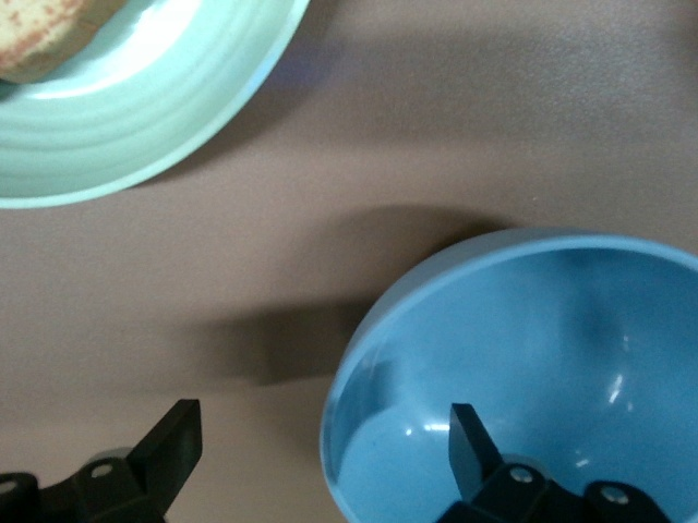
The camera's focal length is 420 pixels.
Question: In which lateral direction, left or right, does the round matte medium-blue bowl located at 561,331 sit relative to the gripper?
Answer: right

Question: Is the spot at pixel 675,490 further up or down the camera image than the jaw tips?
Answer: down

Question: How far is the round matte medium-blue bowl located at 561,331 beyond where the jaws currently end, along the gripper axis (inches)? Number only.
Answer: 0.2

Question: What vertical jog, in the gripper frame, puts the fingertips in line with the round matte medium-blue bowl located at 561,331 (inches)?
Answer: up by 1.4

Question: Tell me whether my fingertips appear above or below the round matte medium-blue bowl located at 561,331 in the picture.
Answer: below

